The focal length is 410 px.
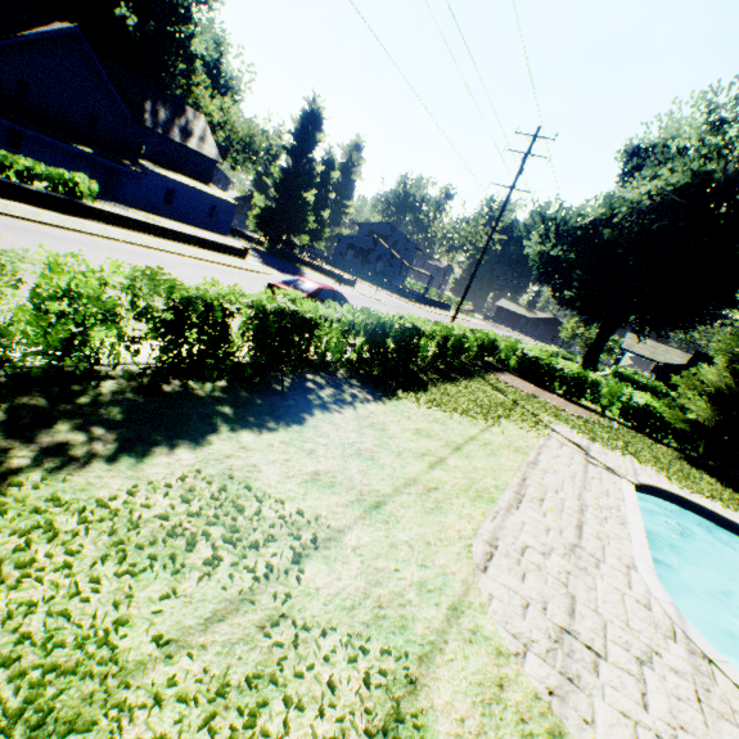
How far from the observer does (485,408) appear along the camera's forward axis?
1414 centimetres

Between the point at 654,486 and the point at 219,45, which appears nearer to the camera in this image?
the point at 654,486

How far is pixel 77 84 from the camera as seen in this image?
31316 mm

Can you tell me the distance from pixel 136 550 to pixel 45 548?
70cm

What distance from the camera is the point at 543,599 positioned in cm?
552

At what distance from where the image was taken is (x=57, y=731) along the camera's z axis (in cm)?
243

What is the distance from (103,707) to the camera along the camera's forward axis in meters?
2.59

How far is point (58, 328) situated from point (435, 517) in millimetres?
5702

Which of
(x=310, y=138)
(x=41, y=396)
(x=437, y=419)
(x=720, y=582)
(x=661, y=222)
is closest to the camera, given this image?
(x=41, y=396)

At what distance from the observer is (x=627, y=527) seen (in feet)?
29.7

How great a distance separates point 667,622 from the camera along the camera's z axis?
6.20m

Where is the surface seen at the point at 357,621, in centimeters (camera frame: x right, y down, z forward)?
(-12, 241, 403)

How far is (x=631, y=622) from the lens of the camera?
5.84 m

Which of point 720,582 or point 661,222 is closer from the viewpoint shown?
point 720,582

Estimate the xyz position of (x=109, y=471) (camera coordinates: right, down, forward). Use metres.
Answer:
(-2.91, 1.13, 4.53)

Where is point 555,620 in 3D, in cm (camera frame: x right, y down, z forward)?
(227, 306, 524)

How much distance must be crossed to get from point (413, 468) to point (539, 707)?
3981 mm

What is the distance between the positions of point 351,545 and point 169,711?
8.25 ft

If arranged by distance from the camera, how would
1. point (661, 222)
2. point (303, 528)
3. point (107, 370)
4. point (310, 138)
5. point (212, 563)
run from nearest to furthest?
1. point (212, 563)
2. point (303, 528)
3. point (107, 370)
4. point (661, 222)
5. point (310, 138)

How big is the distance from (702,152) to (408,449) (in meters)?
35.6

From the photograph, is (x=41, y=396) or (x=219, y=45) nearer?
(x=41, y=396)

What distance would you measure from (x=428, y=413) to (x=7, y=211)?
16.2m

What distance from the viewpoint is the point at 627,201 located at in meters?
31.2
